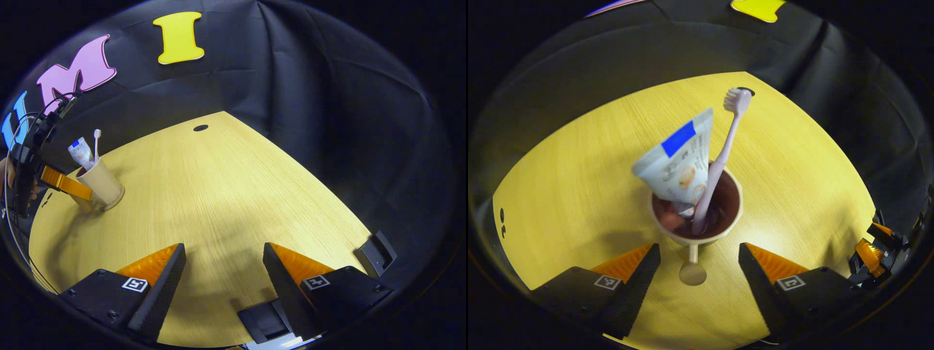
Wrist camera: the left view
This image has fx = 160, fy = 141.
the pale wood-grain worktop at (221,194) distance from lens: 27.7 centimetres.
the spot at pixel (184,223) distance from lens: 23.6 centimetres.
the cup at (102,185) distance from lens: 25.6 centimetres.
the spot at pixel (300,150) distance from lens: 55.4 centimetres.
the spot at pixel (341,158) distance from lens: 40.9 centimetres.
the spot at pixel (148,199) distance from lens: 29.1 centimetres.
